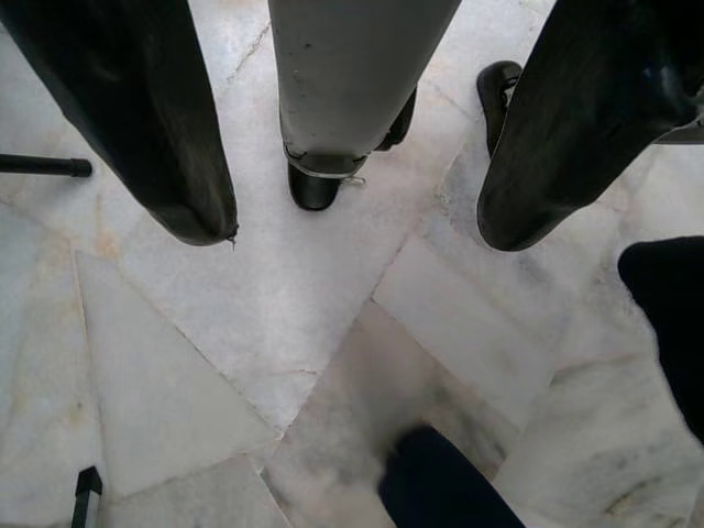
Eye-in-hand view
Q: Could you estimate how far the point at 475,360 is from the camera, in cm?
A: 63
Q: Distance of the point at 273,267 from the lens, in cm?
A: 60
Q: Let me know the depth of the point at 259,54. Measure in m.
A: 0.59
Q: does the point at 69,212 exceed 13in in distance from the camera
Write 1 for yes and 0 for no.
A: 1
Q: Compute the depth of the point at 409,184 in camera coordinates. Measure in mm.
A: 615
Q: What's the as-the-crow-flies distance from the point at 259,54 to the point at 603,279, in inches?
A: 24
